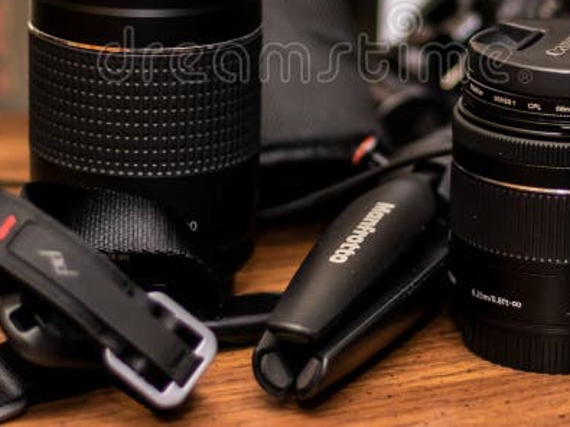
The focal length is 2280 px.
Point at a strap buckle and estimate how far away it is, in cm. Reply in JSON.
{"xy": [78, 300], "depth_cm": 64.1}
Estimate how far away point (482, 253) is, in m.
0.691
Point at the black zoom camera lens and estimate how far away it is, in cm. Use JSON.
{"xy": [147, 22], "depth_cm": 68.8}
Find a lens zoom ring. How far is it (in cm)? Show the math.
Location: (146, 107)
Edges: (31, 107), (259, 110)
Span in the image = √((259 − 31)² + (110 − 107)²) = 228 px
True span ≈ 7.0 cm
Distance from the camera = focal length × true span ÷ span in the image = 2280 × 7.0 ÷ 228 = 70.0 cm
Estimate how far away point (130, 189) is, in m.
0.704
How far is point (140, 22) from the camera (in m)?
0.687
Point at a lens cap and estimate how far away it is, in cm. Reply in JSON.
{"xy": [564, 59], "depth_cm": 68.1}
